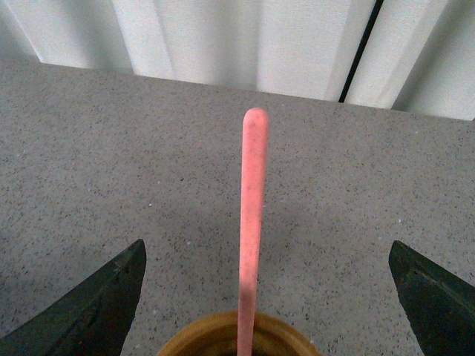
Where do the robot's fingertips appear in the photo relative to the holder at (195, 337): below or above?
above
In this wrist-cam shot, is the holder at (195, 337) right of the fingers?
no
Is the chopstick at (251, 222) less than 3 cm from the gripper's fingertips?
yes
